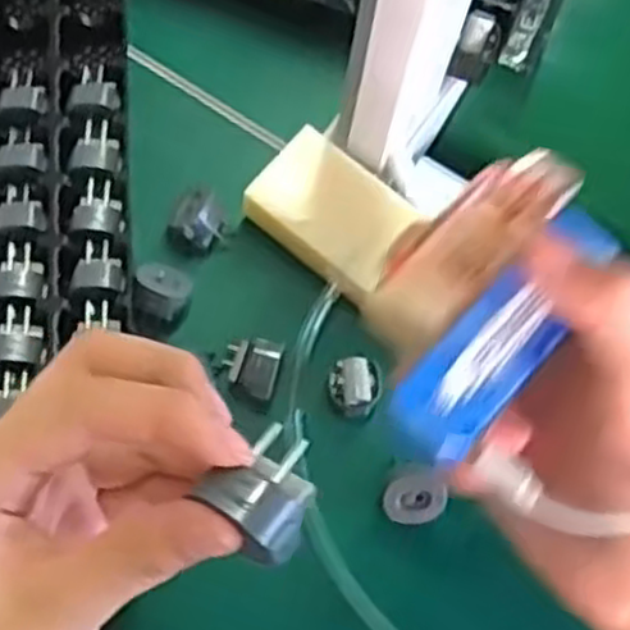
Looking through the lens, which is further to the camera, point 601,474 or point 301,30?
point 301,30

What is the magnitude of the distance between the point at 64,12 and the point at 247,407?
9.08 inches

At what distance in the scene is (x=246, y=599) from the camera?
0.427 meters

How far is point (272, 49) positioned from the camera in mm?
582

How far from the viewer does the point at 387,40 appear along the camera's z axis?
1.325 feet

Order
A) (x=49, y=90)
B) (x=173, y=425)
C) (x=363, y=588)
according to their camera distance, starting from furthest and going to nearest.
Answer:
(x=49, y=90), (x=363, y=588), (x=173, y=425)

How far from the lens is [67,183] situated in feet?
1.525

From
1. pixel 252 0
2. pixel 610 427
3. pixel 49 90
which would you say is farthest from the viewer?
pixel 252 0

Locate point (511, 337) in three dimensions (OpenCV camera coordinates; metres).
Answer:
(0.052, 0.006, 0.258)

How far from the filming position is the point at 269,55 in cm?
58.2

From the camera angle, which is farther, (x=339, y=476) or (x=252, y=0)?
(x=252, y=0)

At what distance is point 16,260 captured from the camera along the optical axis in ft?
1.493

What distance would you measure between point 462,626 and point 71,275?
0.248 meters

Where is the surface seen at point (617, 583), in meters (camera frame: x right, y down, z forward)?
(0.087, 0.078, 0.277)

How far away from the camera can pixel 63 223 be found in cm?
45.8

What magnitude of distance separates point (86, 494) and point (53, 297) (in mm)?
204

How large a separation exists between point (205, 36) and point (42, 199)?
0.158m

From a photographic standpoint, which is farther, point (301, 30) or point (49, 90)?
point (301, 30)

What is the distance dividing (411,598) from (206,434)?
24.5 cm

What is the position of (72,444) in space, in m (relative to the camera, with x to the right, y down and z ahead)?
(-0.060, 0.032, 0.230)

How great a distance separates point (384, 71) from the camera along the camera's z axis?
0.418m

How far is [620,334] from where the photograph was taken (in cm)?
24.5

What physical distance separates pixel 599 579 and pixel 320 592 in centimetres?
17.6
